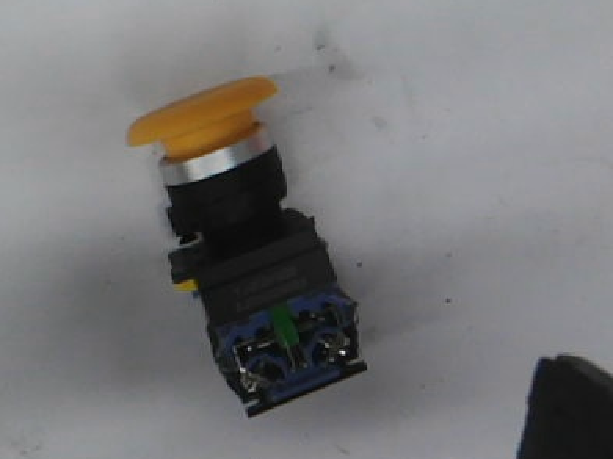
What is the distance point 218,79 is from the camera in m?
0.20

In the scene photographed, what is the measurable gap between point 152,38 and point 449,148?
0.09 meters

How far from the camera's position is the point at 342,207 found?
21.0 centimetres

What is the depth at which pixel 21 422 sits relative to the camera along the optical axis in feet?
0.66

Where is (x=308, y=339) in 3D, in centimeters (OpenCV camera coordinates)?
(0.0, 2.6, 18.5)

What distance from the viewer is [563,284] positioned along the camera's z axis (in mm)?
224

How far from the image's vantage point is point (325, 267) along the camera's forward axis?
18.4 centimetres

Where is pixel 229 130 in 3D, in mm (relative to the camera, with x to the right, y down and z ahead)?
(-18, -23, 180)

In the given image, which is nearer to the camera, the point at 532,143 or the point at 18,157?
the point at 18,157

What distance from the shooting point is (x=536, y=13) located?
213mm

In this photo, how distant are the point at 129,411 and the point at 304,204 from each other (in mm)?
73

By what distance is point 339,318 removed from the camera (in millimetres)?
186

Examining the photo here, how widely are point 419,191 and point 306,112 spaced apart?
0.126 ft

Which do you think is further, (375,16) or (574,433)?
(375,16)

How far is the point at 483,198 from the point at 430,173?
0.056 ft

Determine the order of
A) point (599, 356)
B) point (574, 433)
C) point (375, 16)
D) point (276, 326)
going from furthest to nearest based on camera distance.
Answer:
1. point (599, 356)
2. point (375, 16)
3. point (276, 326)
4. point (574, 433)

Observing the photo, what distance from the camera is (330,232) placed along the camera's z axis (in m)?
0.21

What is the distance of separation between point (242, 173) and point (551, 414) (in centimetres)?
10.0

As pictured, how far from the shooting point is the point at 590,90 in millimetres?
218

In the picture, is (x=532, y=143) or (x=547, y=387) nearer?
(x=547, y=387)

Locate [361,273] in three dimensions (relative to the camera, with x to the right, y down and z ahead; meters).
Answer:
(0.015, 0.012, 0.213)

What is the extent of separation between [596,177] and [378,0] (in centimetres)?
8.0

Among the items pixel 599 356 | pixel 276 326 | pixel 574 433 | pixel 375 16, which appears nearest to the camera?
pixel 574 433
